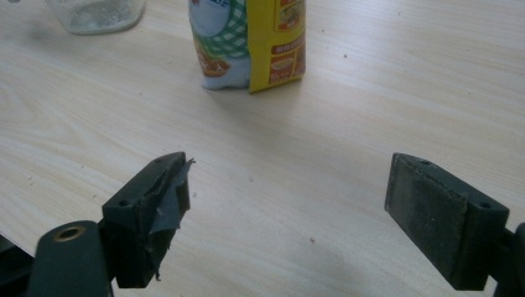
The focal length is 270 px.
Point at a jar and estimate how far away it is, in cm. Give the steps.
Pixel: (88, 16)
Edges: (57, 17), (139, 17)
Span in pixels = 139 - 57 = 82 px
Physical span ≈ 7.5 cm
Depth = focal length · physical span / span in pixels = 270 · 7.5 / 82 = 24.7 cm
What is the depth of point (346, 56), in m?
0.22
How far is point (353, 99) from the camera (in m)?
0.19
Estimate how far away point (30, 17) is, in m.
0.28
